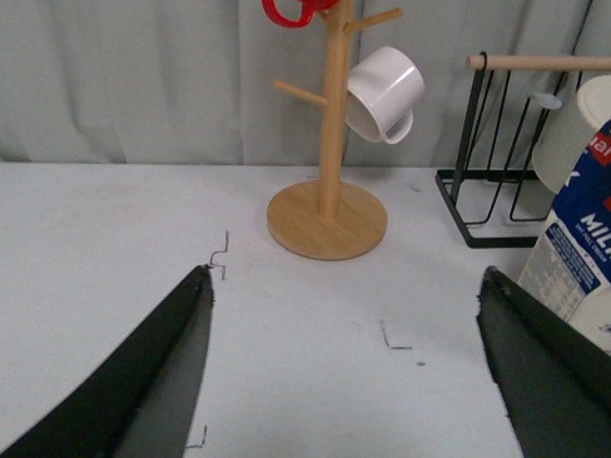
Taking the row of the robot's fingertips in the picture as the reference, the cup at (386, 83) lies above it.
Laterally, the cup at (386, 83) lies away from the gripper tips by 79 millimetres to the right.
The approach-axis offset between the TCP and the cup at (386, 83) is 357 millimetres.
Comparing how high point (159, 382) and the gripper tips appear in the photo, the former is lower.
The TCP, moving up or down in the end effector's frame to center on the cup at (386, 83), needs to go 95 millimetres down.
